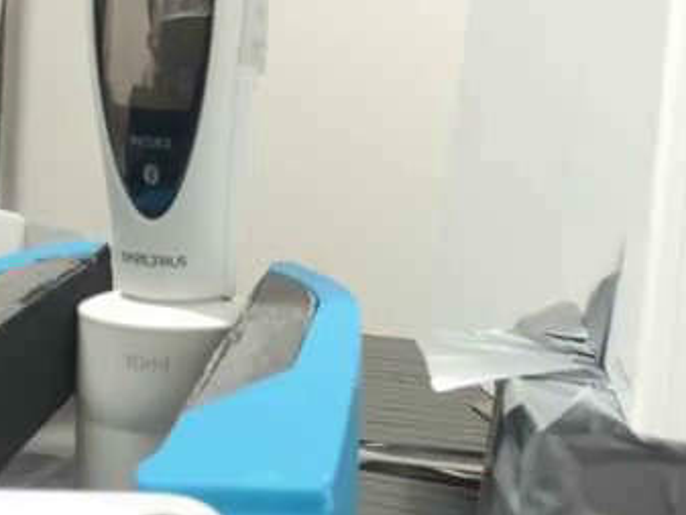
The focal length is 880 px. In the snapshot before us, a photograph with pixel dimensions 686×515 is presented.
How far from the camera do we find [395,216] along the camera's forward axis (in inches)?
45.62

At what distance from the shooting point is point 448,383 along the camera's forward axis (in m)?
0.30

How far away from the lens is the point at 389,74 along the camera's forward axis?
1133mm

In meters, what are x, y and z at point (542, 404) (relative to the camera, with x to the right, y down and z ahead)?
(0.066, 0.048, 0.289)

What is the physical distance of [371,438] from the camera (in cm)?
55.5

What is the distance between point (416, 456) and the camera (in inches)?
21.13

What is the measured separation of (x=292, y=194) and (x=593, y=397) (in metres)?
0.92

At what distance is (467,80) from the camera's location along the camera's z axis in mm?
574

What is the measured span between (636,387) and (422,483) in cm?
25.1

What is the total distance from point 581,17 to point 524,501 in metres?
0.26

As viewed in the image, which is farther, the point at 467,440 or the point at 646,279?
the point at 467,440

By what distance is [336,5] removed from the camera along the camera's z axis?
113.2cm

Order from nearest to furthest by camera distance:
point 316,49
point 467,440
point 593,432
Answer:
point 593,432
point 467,440
point 316,49

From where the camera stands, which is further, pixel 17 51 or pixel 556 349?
pixel 17 51

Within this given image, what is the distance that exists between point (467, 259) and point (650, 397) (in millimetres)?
272

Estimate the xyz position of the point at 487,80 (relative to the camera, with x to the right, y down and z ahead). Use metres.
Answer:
(0.090, -0.111, 0.543)

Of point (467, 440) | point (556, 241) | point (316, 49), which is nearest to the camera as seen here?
point (556, 241)

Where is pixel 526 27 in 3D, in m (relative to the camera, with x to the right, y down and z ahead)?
(0.105, -0.133, 0.498)

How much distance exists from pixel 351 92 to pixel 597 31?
2.419 feet

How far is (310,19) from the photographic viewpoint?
1142mm

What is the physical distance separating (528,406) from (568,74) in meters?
0.22

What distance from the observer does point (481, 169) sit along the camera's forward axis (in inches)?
21.29

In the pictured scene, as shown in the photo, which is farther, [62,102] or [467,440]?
[62,102]
